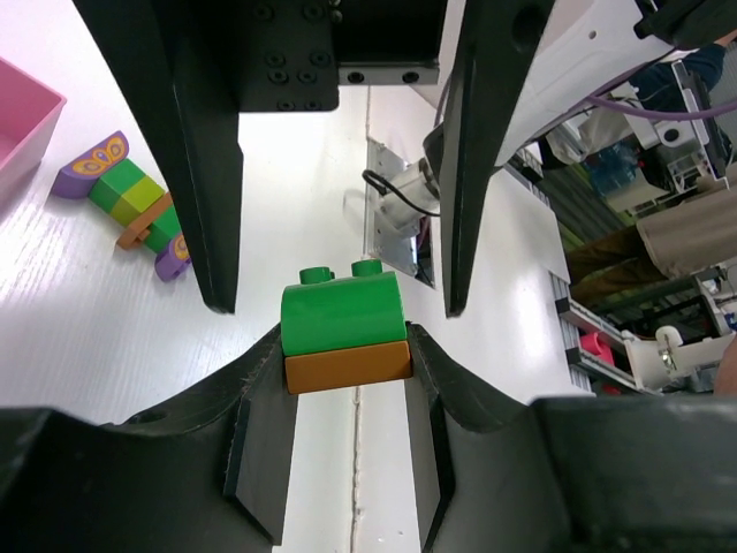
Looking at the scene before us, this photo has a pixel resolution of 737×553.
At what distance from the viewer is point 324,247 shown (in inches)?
20.39

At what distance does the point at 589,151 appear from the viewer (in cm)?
158.5

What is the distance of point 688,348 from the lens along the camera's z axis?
1.006 m

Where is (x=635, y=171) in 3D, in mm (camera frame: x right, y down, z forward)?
(2546, -1029, 4345)

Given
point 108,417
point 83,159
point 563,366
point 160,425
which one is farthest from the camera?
point 563,366

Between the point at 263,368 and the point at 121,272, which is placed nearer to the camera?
the point at 263,368

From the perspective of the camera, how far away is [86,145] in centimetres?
36.8

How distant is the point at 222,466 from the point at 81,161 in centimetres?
34.1

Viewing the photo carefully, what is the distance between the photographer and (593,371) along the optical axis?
0.876 m

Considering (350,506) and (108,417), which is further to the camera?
(350,506)

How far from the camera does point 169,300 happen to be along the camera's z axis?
36.9 centimetres

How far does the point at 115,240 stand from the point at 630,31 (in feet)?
1.452

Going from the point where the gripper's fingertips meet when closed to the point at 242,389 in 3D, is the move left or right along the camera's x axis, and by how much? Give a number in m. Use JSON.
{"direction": "left", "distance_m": 0.019}

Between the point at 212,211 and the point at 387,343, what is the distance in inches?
2.49

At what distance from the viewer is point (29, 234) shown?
0.316 metres

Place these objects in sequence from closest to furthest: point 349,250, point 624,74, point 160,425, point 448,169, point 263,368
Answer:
point 160,425 < point 263,368 < point 448,169 < point 624,74 < point 349,250

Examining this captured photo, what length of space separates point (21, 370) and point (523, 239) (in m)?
0.844

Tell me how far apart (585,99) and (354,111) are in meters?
0.344

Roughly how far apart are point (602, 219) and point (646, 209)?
1.686ft

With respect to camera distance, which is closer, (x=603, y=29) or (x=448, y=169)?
(x=448, y=169)

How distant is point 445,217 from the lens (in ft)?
0.469

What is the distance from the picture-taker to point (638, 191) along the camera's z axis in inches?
174.33

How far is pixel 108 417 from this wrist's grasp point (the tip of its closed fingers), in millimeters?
249

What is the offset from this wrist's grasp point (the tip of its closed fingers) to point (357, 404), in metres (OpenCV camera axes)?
(-0.009, 0.113, 0.314)

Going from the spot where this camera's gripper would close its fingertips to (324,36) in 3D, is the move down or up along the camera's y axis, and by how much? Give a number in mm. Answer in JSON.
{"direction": "up", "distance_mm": 93}

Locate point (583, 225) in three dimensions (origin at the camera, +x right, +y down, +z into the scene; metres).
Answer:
(1.881, -0.463, 4.015)

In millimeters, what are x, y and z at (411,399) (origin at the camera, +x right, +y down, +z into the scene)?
(11, 33, 123)
